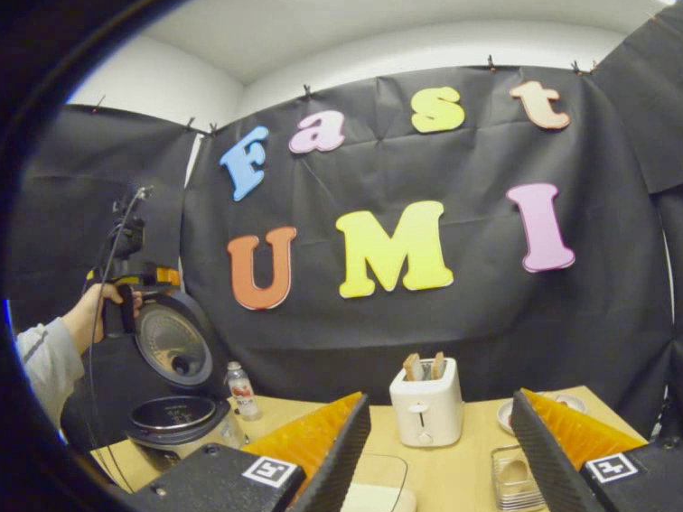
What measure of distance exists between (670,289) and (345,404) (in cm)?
108.2

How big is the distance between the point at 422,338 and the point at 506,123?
2.931 feet

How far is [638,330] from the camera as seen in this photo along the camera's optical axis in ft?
1.690

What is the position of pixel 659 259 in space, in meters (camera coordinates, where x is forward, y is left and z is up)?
(0.506, -0.980, 0.024)

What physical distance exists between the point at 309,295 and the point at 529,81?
1274 mm

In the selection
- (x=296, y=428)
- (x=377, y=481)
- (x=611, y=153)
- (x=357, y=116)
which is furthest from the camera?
(x=357, y=116)

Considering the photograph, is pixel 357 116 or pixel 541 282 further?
pixel 357 116

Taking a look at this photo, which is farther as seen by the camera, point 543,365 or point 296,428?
point 543,365

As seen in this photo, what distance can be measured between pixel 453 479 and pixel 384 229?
2.604ft

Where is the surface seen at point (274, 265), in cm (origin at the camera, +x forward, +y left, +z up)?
(103.6, 24.5, -3.2)

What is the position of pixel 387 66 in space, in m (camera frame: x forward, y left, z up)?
(1.056, -0.113, 0.981)

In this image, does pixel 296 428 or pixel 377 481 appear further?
pixel 377 481

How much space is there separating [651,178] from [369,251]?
103.9cm

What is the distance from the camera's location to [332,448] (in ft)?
0.298

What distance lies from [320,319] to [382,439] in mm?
495

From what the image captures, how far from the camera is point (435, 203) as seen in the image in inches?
34.45

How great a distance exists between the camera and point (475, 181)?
83.6 cm

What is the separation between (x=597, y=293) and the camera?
0.612 meters

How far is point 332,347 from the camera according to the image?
908 millimetres

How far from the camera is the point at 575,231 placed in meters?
0.674

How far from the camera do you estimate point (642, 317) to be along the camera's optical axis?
51.4 centimetres

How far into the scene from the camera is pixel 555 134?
738 mm

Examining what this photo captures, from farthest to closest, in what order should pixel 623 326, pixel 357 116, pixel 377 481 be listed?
pixel 357 116
pixel 623 326
pixel 377 481
